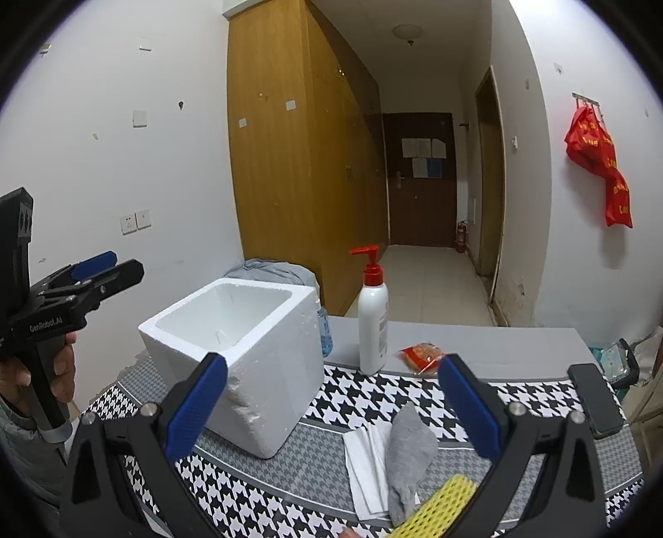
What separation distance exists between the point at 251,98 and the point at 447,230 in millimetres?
3168

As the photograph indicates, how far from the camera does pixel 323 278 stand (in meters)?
1.589

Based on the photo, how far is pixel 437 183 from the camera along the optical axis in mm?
3246

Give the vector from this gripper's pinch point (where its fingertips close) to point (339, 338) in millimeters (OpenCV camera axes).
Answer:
(13, 74, 358)

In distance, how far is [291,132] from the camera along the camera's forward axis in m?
1.254

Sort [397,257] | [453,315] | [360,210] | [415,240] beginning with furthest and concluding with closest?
[415,240], [397,257], [360,210], [453,315]

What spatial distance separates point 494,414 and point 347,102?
2.296 m

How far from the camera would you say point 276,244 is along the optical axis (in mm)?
1587

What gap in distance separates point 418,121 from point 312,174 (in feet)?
8.919

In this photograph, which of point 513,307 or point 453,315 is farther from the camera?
point 453,315

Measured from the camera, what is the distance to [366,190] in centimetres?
245.8

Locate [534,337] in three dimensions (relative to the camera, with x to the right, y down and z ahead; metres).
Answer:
(0.414, 0.113, 0.389)

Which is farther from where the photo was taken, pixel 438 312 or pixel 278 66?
pixel 438 312

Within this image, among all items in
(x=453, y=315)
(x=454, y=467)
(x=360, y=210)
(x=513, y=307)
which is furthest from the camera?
(x=360, y=210)

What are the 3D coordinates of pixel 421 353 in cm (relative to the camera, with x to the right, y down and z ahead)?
(14.6, 11.7, 38.6)

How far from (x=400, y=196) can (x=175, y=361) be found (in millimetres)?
3755

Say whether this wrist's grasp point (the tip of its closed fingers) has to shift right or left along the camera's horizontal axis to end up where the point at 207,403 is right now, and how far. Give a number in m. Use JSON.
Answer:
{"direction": "left", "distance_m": 0.051}

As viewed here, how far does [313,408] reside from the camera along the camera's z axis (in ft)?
1.083

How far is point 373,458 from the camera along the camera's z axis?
0.755ft

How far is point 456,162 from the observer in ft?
9.883

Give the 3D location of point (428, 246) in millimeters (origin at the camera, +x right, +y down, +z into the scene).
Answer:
(1465, -538, 3642)

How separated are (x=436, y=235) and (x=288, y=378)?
3.735m

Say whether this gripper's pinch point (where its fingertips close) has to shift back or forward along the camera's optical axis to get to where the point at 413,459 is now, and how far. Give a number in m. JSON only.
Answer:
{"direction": "forward", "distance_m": 0.075}

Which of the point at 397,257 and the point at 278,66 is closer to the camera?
the point at 278,66

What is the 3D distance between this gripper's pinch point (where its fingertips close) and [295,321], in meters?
0.161

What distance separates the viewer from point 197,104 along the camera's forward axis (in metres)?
1.077

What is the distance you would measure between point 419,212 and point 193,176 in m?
3.138
